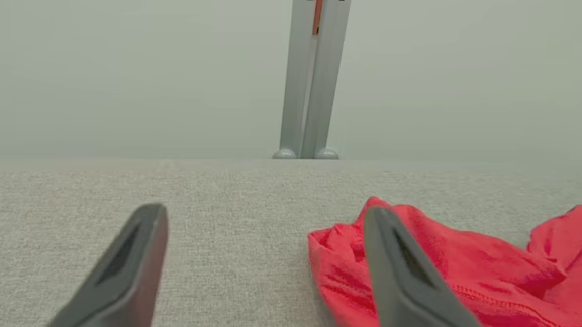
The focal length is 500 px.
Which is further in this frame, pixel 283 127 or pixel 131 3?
pixel 283 127

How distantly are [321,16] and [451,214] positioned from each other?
40.7cm

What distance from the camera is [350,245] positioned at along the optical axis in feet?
0.972

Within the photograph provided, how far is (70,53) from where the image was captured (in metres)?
0.650

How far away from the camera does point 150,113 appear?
70.8 centimetres

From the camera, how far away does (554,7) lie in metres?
0.757

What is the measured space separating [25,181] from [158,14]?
0.355 metres

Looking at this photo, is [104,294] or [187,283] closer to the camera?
[104,294]

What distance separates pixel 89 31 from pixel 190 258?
18.42 inches

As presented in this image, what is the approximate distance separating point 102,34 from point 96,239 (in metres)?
0.428

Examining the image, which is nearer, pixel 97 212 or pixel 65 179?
pixel 97 212

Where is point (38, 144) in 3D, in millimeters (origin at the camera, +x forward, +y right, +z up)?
(694, -369, 28)

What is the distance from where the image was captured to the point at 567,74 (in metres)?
0.810

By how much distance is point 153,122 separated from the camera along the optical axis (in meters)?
0.714

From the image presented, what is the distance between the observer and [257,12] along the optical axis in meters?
0.678

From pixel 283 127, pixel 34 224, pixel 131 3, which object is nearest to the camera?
pixel 34 224

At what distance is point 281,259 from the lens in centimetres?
30.6

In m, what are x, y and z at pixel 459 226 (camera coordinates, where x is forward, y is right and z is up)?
(0.366, 0.121, -0.046)

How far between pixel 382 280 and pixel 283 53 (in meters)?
0.644

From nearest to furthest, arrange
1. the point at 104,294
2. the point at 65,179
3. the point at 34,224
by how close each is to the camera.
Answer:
1. the point at 104,294
2. the point at 34,224
3. the point at 65,179

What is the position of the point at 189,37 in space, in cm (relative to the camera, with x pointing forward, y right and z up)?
(67.4, -13.9, 17.1)

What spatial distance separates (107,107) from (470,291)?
581 mm

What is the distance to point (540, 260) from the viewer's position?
0.904 ft
